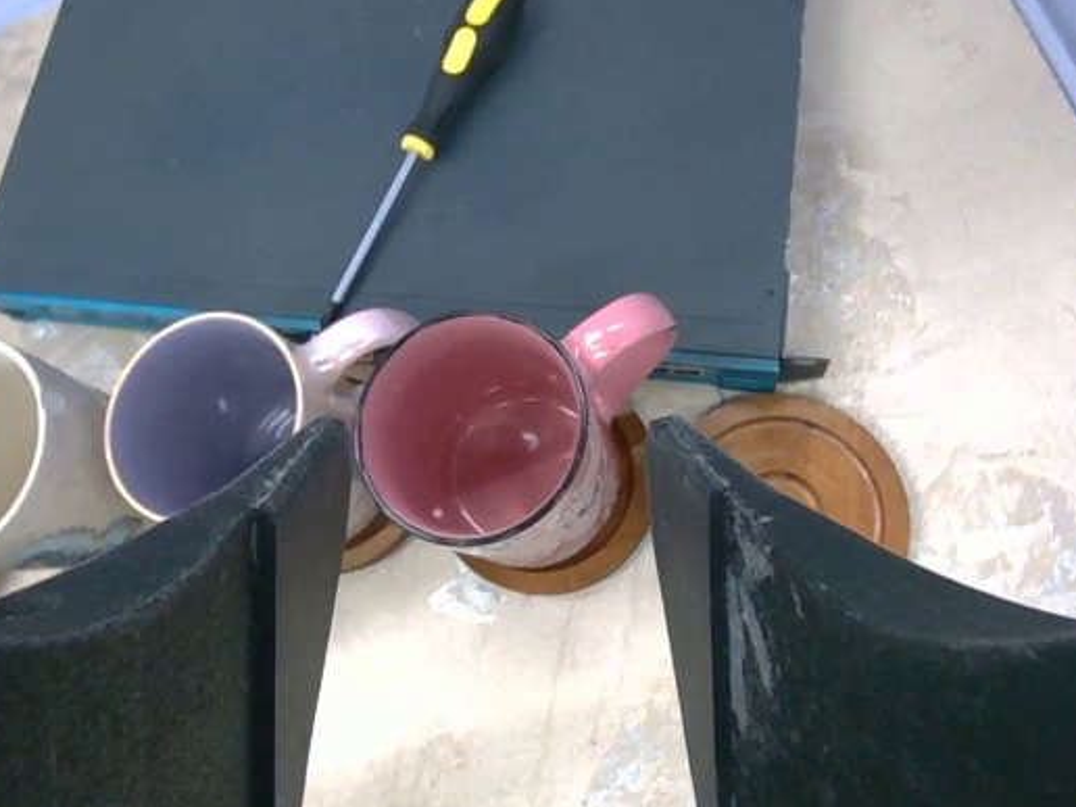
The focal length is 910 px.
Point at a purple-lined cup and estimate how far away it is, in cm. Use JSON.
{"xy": [215, 393], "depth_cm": 40.2}
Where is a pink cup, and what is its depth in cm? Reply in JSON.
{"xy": [493, 399], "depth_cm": 39.6}
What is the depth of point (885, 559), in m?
0.088
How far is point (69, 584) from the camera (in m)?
0.082
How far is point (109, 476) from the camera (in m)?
0.380
